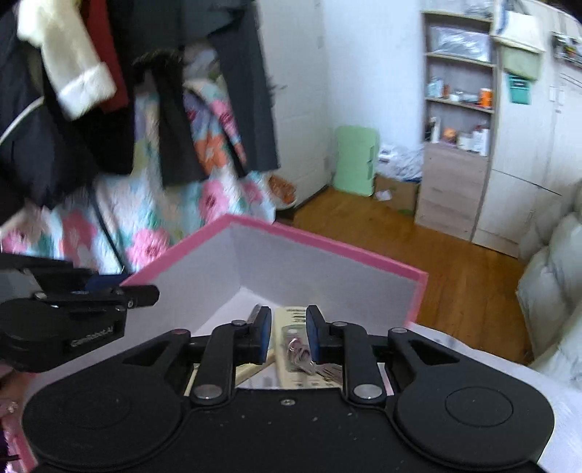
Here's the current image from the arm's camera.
The spot at x=334, y=147 appears at a camera distance of 89.7in.
Between the spot at x=184, y=259 and the spot at x=378, y=155, the nearer to the camera turns out to be the spot at x=184, y=259.
The z-distance from the camera to the spot at x=486, y=96 is 44.8in.
The real-world distance between the spot at x=509, y=321 and the spot at x=378, y=155 is approximately 57.7in.
The real-world distance between the spot at x=486, y=96 and the spot at x=463, y=75 is approximately 9.7in.
The scene depth at the spot at x=463, y=75 is 48.9in.
